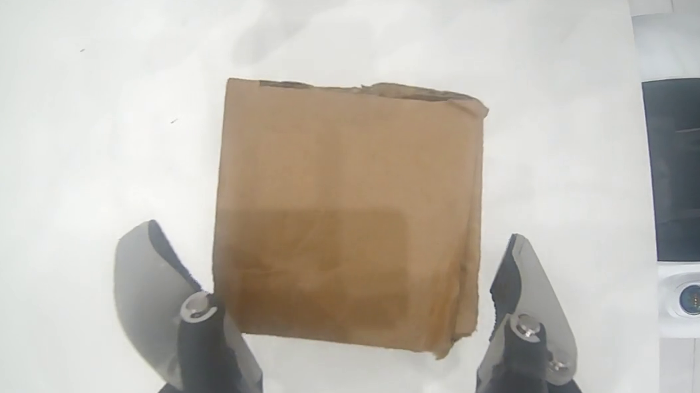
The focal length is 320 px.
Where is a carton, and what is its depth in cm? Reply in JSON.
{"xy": [348, 217], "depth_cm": 9.8}
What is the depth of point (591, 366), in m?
0.179
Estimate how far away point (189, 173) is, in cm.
18.4
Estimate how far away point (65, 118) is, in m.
0.186
